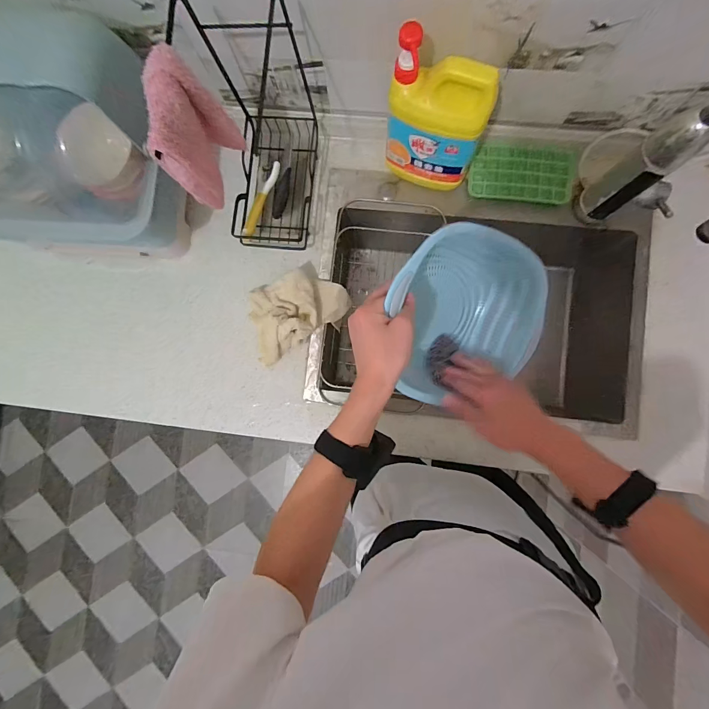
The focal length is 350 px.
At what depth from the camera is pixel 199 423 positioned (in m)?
0.665

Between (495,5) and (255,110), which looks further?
(255,110)

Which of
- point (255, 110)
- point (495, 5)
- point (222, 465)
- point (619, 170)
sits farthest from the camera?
point (222, 465)

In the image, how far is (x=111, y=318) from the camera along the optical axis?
0.701 meters

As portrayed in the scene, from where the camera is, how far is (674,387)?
0.643 m

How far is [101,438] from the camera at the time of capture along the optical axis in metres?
1.440

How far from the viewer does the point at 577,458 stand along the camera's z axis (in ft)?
1.312

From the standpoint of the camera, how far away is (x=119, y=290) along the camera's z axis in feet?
2.258

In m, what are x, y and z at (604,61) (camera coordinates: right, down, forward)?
(0.351, -0.411, 0.493)

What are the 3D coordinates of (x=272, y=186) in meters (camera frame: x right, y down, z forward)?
(-0.148, -0.302, 0.629)

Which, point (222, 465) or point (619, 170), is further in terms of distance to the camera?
point (222, 465)

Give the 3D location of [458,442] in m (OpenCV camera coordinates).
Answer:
(0.189, 0.161, 0.637)

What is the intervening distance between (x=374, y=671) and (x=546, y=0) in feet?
2.314

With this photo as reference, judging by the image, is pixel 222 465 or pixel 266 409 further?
pixel 222 465

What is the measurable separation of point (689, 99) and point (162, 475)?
5.976 feet

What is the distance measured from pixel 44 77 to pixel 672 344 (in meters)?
1.213

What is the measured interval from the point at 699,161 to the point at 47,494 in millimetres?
2243

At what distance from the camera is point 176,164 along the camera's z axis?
425 millimetres

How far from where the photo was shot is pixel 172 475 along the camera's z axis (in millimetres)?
1454

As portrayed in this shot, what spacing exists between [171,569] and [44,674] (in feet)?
2.504

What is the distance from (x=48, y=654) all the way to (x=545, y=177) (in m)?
2.385

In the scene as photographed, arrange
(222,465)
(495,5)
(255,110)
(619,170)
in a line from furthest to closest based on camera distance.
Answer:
(222,465) → (255,110) → (619,170) → (495,5)

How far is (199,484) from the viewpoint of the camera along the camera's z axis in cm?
145.7
